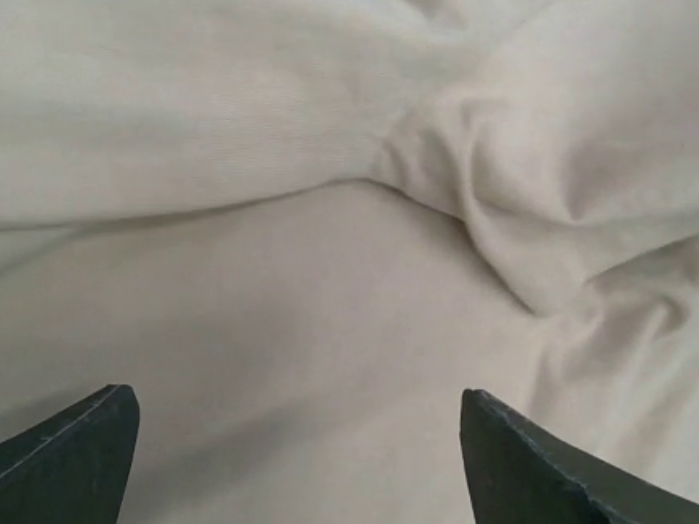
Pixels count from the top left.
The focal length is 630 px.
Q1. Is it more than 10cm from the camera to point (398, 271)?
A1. yes

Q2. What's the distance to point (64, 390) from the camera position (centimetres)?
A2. approx. 15.9cm

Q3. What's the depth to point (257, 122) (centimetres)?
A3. approx. 16.5cm

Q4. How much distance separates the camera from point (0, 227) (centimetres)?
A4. approx. 15.1cm

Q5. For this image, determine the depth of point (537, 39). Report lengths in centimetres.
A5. approx. 22.6cm

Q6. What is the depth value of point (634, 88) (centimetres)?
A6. approx. 24.3cm

